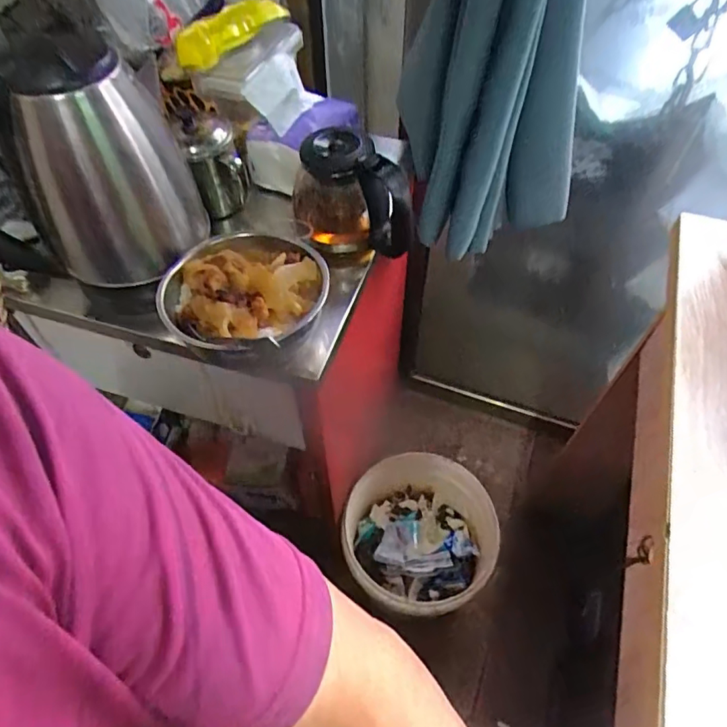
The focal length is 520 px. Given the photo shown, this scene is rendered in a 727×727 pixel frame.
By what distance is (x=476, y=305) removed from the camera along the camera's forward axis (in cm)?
145.2

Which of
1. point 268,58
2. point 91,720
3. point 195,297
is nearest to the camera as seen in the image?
point 91,720

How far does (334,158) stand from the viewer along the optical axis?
21.46 inches

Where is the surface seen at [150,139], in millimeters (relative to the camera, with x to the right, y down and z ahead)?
(-202, -213, 496)

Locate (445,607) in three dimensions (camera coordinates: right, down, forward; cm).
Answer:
(12.9, 38.5, 82.5)

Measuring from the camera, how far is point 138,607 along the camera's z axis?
0.662 ft

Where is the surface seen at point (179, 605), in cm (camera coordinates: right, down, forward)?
(-7.4, 9.7, 20.9)

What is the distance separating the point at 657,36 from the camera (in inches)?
40.51

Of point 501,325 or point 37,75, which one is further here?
point 501,325

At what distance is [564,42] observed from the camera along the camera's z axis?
0.493 m

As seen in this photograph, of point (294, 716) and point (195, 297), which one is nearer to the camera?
point (294, 716)

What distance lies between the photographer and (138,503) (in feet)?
0.682

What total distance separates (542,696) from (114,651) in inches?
37.47

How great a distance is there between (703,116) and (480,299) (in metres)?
0.665

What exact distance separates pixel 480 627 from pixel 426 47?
0.983m

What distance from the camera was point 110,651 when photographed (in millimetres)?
199

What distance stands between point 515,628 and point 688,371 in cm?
72.7

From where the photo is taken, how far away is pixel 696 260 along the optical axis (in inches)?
20.30

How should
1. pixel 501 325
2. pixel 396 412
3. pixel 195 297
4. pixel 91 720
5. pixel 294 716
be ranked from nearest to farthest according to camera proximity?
1. pixel 91 720
2. pixel 294 716
3. pixel 195 297
4. pixel 396 412
5. pixel 501 325

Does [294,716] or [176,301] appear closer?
[294,716]

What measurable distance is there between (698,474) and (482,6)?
44.4cm

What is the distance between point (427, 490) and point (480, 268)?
0.602 m

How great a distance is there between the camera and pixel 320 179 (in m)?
0.564
